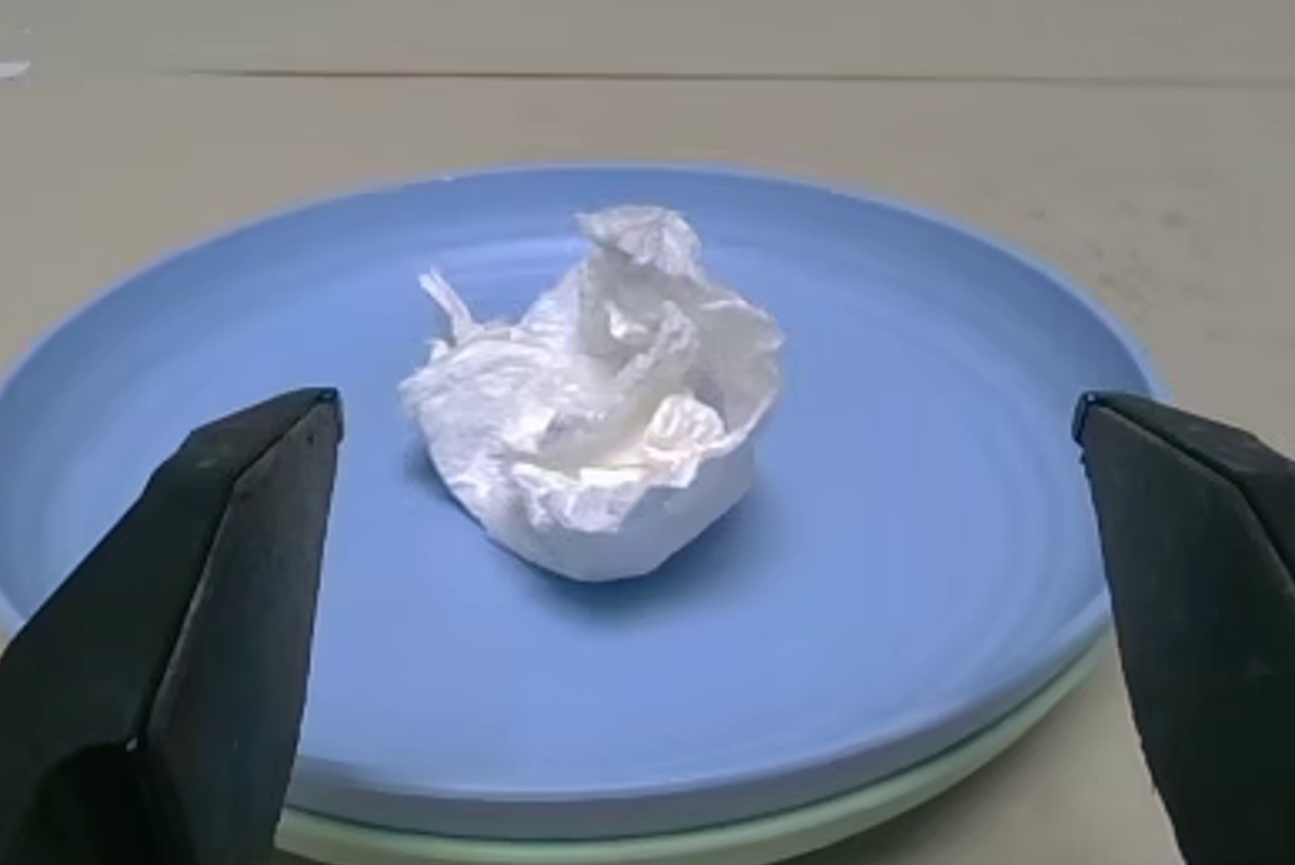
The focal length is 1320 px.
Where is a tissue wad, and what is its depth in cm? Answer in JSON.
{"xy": [592, 422], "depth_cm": 20.4}
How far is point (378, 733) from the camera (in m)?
0.187
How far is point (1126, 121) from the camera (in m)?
0.434
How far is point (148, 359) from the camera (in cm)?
25.8
